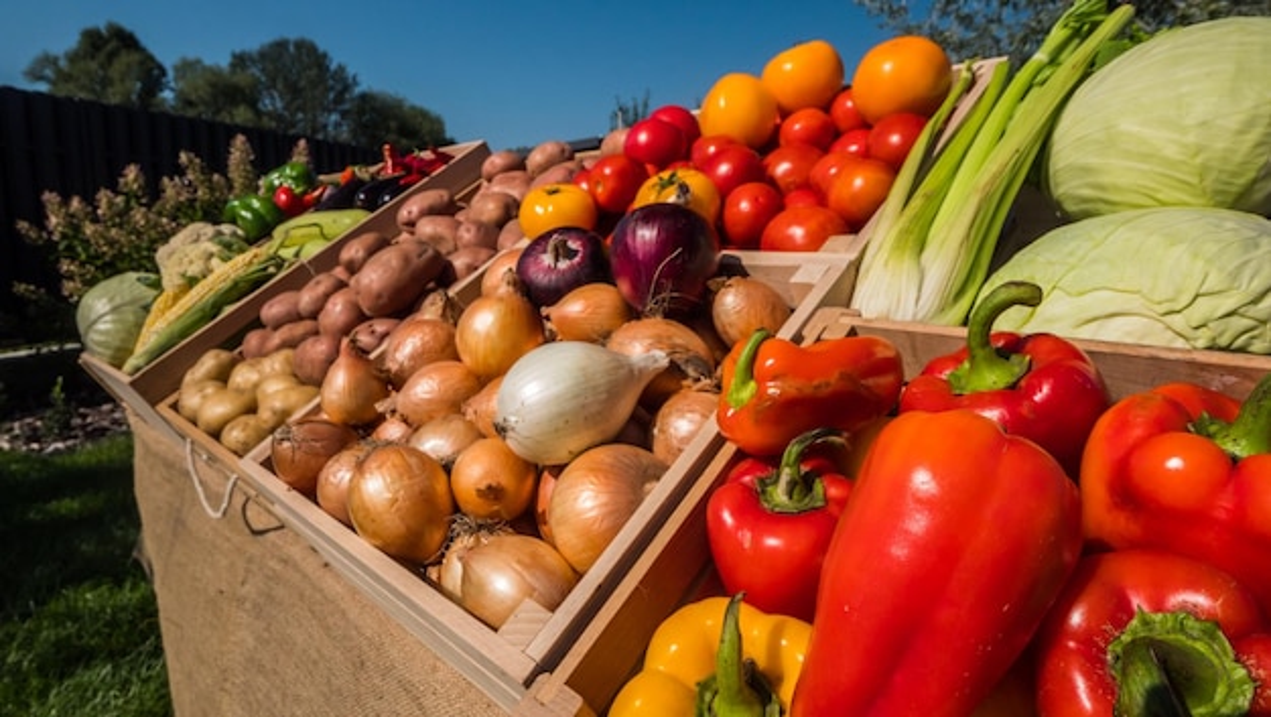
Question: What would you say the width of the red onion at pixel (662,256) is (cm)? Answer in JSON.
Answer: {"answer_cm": 6.8}

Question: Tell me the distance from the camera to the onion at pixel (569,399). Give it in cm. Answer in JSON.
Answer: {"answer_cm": 40.8}

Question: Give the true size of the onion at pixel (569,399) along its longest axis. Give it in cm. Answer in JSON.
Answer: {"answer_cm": 9.4}

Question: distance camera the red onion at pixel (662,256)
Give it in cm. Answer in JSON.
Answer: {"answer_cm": 48.5}

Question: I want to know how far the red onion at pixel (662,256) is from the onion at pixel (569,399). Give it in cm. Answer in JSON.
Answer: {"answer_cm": 12.3}

